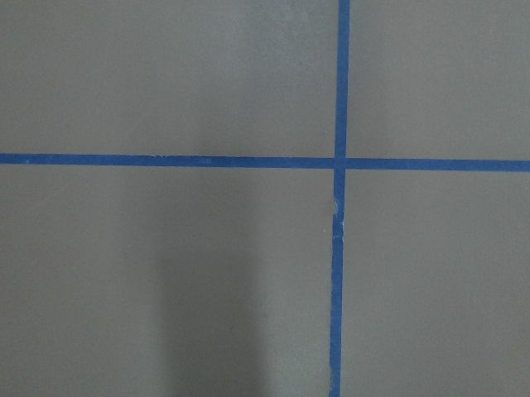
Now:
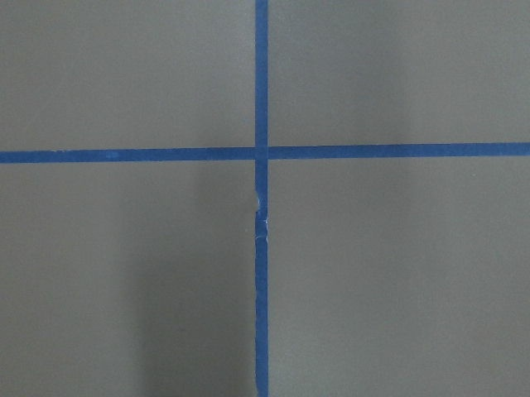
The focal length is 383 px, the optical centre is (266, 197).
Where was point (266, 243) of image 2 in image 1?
[341, 242]
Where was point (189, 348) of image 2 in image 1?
[271, 332]
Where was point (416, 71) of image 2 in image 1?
[478, 95]
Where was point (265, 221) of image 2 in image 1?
[341, 223]
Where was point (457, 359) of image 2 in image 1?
[503, 345]
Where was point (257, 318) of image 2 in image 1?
[331, 307]
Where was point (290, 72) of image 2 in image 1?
[367, 92]
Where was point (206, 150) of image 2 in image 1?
[291, 159]
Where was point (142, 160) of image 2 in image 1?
[233, 166]
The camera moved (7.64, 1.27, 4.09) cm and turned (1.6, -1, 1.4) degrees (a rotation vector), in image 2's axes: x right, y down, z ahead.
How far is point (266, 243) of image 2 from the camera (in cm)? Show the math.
In image 1: (341, 242)
Lens distortion: small
With the camera's turn undone = (341, 242) rotated by (-1.6, 1, -1.4) degrees = (349, 251)
Shift in x = 349 - 266 = 83 px
Pixels from centre = 349 - 266 = 83 px
Depth = (focal length * move right - pixels from centre * move ahead) / shift = (383 * 7.64 - 83 * 4.09) / 83 = (2926.12 - 339.47) / 83 = 2586.65 / 83 = 31.2 cm
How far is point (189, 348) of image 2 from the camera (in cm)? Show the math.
In image 1: (271, 332)
Lens distortion: small
With the camera's turn undone = (271, 332) rotated by (-1.6, 1, -1.4) degrees = (281, 344)
Shift in x = 281 - 189 = 92 px
Pixels from centre = 281 - 266 = 15 px
Depth = (focal length * move right - pixels from centre * move ahead) / shift = (383 * 7.64 - 15 * 4.09) / 92 = (2926.12 - 61.35) / 92 = 2864.77 / 92 = 31.1 cm
